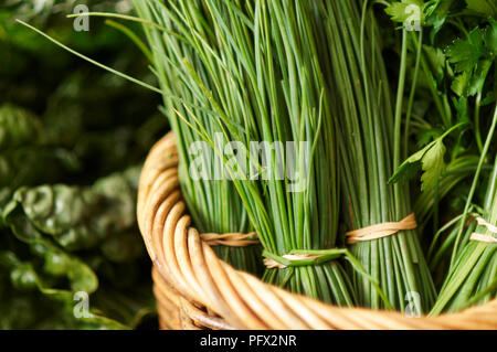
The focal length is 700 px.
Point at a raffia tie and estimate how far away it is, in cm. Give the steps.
Location: (381, 230)
Endpoints: (347, 238), (415, 221)
Apparent span = √((415 - 347)² + (238 - 221)²) = 70 px
Actual span ≈ 3.0 cm
Depth = focal length · actual span / apparent span = 700 · 3.0 / 70 = 30.0 cm
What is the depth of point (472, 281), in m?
0.28
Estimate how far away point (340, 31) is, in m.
0.30
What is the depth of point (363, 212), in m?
0.30
